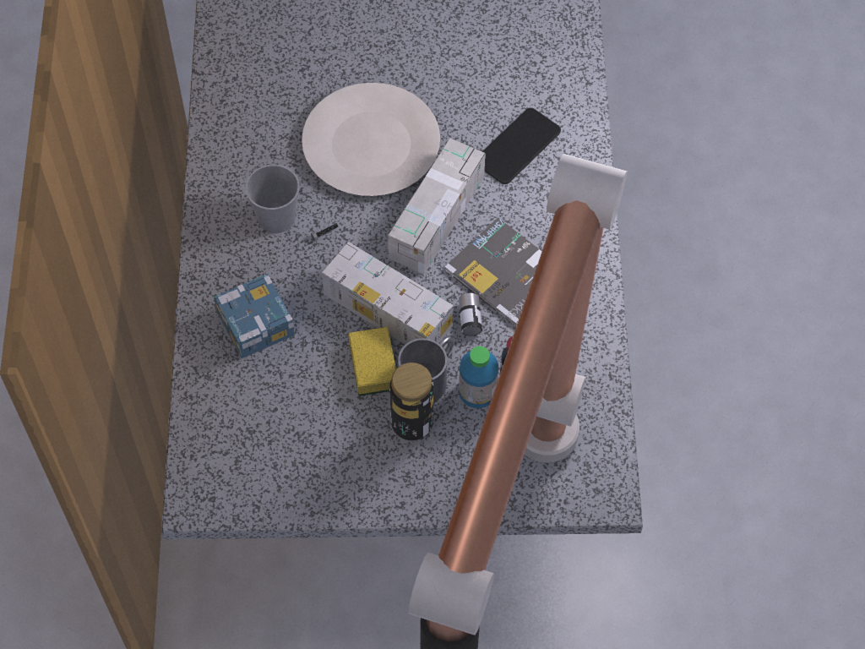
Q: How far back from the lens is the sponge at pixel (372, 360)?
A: 8.9 feet
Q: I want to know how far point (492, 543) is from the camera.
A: 6.8 feet
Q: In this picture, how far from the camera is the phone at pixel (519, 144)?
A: 9.6 feet
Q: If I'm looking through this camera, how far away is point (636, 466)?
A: 8.7 feet
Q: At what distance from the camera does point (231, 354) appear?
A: 9.0 feet
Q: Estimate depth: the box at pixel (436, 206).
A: 9.2 feet
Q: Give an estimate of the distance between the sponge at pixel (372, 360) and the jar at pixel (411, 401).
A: 0.6 feet
